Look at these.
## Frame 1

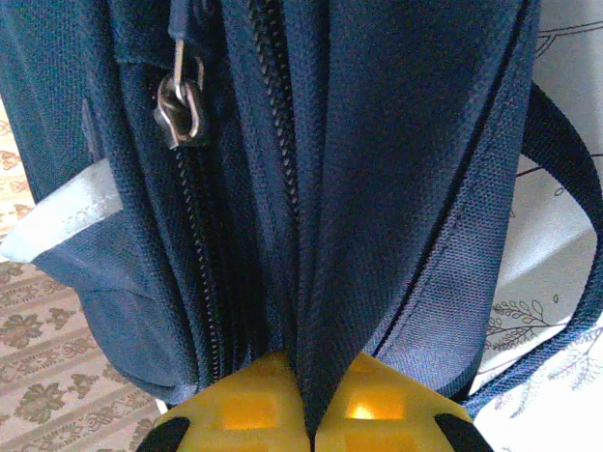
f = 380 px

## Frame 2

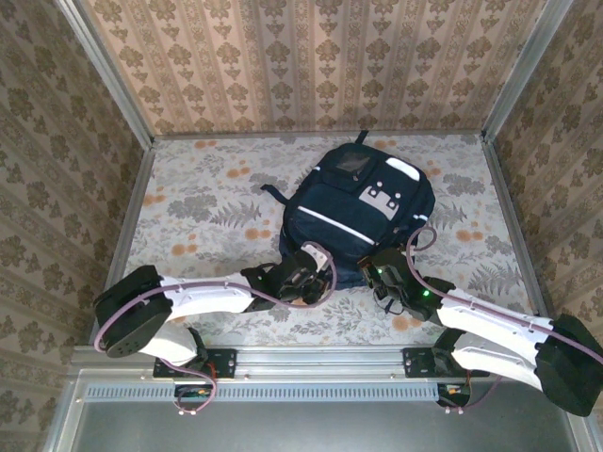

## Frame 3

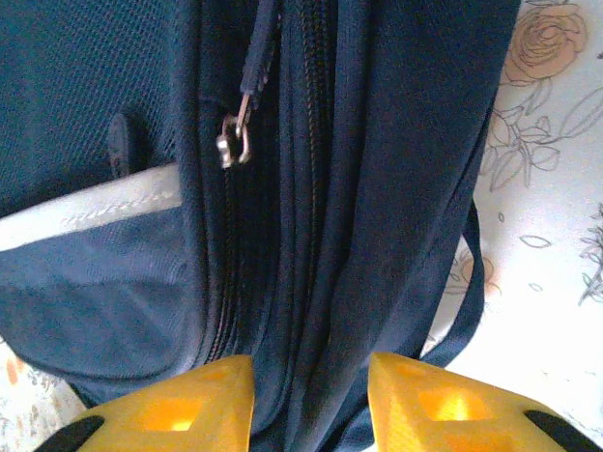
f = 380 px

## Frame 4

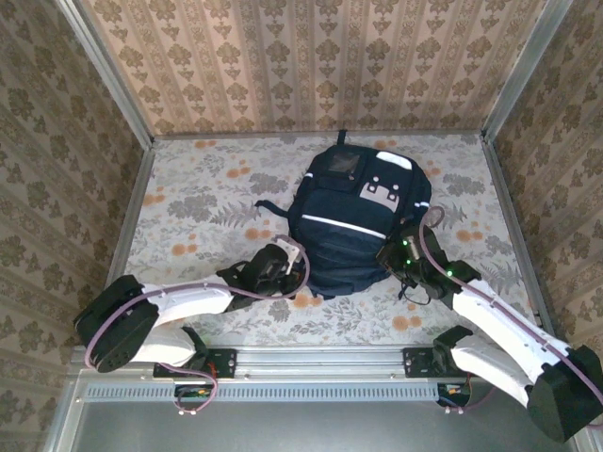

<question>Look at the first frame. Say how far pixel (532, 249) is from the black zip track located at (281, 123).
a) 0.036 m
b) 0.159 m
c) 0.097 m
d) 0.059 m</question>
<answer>c</answer>
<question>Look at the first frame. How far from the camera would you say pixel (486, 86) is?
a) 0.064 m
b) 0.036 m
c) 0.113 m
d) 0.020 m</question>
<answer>a</answer>
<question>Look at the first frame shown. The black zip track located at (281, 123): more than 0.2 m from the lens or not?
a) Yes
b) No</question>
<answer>b</answer>
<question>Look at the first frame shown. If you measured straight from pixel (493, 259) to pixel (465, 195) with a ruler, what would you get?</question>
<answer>0.019 m.</answer>
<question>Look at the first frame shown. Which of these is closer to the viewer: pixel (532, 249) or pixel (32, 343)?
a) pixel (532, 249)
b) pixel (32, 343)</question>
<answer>a</answer>
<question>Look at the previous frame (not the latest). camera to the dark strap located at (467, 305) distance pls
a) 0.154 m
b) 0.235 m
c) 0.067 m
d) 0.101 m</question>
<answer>a</answer>
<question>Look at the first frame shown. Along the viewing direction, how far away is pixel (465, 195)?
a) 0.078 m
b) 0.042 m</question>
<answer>a</answer>
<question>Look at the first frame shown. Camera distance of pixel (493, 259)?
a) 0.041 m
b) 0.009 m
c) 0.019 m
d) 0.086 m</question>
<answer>d</answer>
